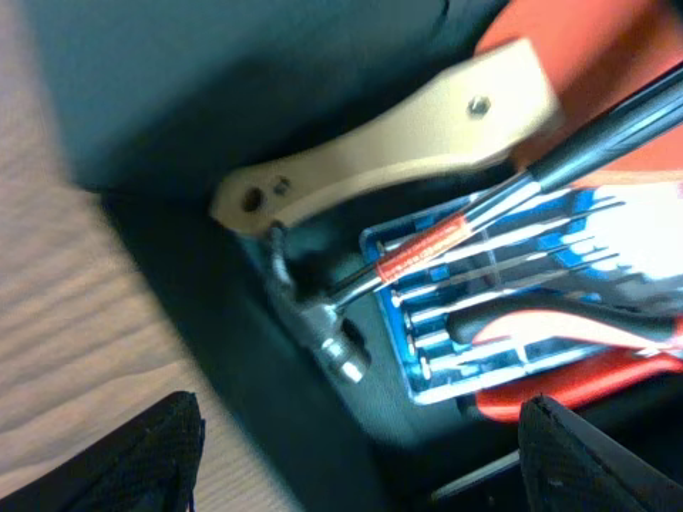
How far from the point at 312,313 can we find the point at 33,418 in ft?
0.478

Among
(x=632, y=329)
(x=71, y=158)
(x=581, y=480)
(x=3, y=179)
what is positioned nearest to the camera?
(x=581, y=480)

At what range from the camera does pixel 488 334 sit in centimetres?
16.6

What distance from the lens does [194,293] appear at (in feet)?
0.443

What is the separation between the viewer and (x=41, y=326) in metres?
0.207

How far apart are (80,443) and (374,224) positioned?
0.164 meters

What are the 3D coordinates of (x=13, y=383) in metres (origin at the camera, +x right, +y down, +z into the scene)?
(-0.146, 0.057, 0.211)

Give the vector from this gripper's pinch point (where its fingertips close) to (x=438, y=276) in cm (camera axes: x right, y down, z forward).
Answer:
(3.4, -2.6, 8.0)

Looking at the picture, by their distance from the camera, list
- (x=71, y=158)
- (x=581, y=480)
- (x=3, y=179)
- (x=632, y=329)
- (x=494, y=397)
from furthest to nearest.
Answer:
1. (x=3, y=179)
2. (x=494, y=397)
3. (x=632, y=329)
4. (x=71, y=158)
5. (x=581, y=480)

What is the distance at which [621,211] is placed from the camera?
16.8 cm

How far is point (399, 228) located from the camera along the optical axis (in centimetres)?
17.9

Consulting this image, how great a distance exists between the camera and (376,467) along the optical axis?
0.187m

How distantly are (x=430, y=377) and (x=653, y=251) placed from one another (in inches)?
3.83

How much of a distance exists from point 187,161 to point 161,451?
0.089 m

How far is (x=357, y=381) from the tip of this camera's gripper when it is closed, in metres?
0.093

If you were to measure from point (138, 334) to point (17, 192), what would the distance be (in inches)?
3.15

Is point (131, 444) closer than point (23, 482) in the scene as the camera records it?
Yes

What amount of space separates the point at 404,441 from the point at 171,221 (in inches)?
5.02

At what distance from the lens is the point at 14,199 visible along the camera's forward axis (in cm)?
20.4

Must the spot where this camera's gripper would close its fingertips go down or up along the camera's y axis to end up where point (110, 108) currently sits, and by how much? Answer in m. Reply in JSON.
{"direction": "up", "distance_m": 0.071}

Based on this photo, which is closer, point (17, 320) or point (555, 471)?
point (555, 471)

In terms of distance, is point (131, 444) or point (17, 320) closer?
point (131, 444)

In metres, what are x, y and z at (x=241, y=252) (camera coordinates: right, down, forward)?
(-0.039, -0.001, 0.185)

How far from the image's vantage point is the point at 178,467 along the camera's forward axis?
86 millimetres

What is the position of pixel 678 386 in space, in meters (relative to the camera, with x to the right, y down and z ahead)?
(0.129, 0.050, 0.170)

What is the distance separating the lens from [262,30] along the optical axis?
0.115 m

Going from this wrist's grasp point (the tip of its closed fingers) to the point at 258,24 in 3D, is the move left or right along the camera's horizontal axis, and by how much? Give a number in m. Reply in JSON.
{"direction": "left", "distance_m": 0.024}
